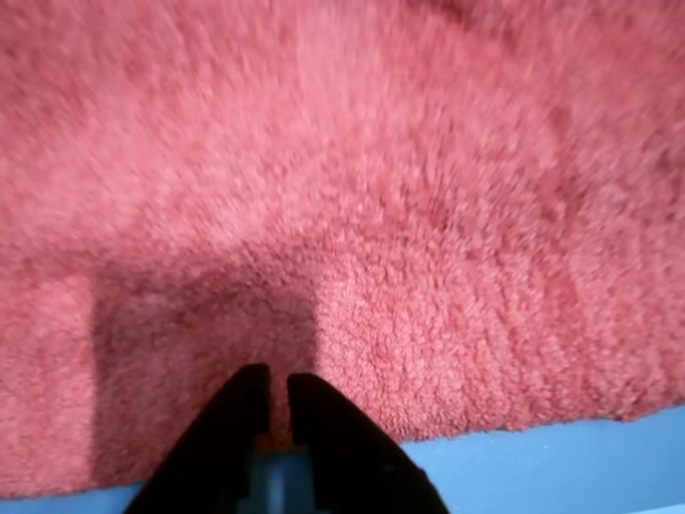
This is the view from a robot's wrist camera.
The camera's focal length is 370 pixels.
[request] How far away does the surface at (432,468) sit from the point where this was shot? (Unit: metres) Just the number.
[reply] 0.091
[request] How far into the scene is the surface at (211,122), counting from the camera? (Unit: metres) Just the number.
[reply] 0.084
[request] Can you tell how far the surface at (276,432) is from the camera? (Unit: metres) Just the number.
[reply] 0.091
[request] Guess how far the surface at (195,17) is from the lens. (Unit: metres) Just the number.
[reply] 0.082
[request] What's the range from the camera to the surface at (652,350)? (Unit: metres) Just the number.
[reply] 0.082
[request] What's the camera depth reading for the surface at (135,96)? (Unit: metres) Just the number.
[reply] 0.084
